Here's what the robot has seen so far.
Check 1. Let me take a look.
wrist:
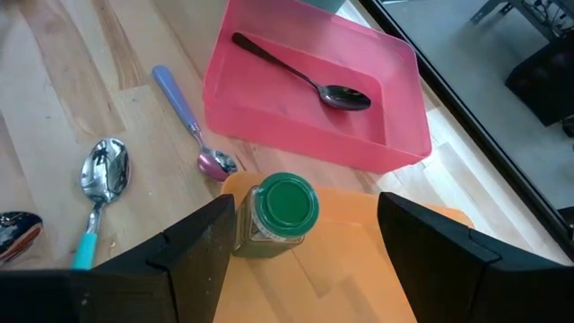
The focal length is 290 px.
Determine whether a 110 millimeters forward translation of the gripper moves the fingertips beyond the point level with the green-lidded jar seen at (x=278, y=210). yes
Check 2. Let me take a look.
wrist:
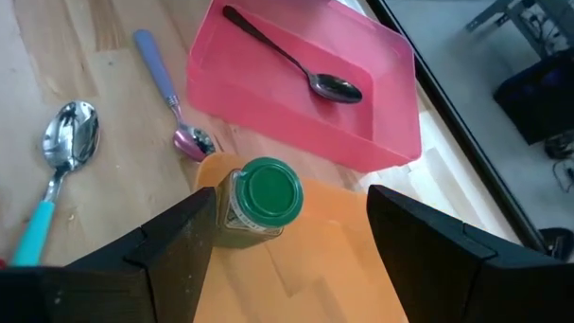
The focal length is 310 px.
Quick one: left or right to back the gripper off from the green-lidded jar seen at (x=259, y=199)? right
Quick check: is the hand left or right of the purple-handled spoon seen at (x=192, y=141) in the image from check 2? right
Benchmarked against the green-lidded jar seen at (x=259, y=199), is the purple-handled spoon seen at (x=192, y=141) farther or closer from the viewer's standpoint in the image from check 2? farther
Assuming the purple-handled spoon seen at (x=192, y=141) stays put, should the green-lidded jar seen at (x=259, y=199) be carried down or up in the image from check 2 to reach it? up
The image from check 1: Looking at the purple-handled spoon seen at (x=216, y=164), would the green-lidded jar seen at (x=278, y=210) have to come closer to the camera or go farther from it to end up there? farther
